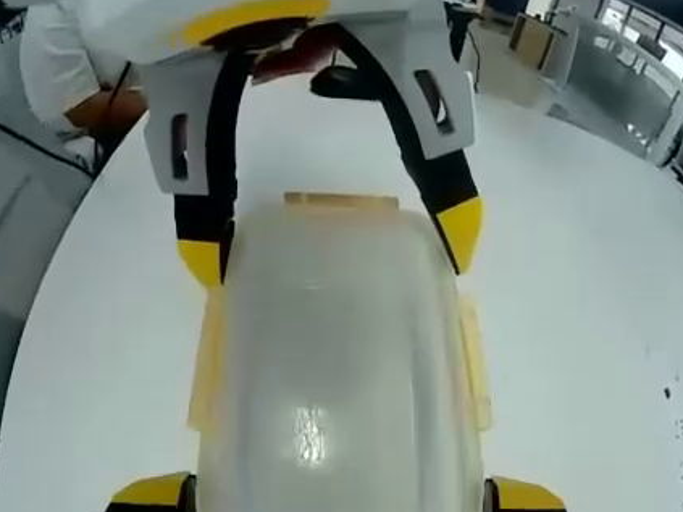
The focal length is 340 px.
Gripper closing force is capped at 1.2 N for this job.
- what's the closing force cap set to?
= 1.2 N
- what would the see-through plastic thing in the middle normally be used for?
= It looks like a container, normally used for storing or holding things.
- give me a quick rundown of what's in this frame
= A gripper with yellow tips is over a translucent plastic container on a white table, and two more yellow tips show at the bottom edge. Tan strips stick out around the container's top and sides. Someone in a white top is partly visible at the upper left, with a room and windows in the upper right.
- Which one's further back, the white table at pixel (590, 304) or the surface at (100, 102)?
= surface at (100, 102)
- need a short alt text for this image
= Gripper with yellow fingertips reaching toward a cloudy plastic container on a white table.
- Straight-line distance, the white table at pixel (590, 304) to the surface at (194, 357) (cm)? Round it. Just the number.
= 32
